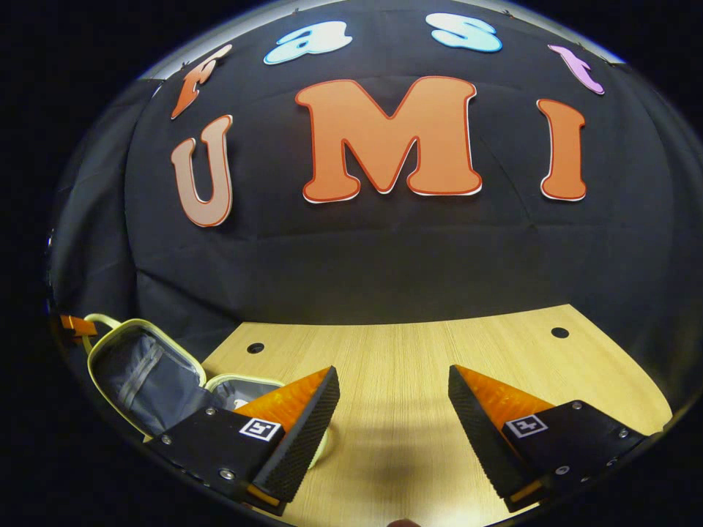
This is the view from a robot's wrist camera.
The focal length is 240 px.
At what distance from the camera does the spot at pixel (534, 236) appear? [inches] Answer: 17 in
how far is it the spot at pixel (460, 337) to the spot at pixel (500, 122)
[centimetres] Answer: 58 cm
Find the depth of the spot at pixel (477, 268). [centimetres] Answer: 49 cm
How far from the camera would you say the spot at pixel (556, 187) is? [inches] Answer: 14 in
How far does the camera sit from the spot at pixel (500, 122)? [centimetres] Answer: 32 cm
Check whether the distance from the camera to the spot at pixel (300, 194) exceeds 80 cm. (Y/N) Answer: N
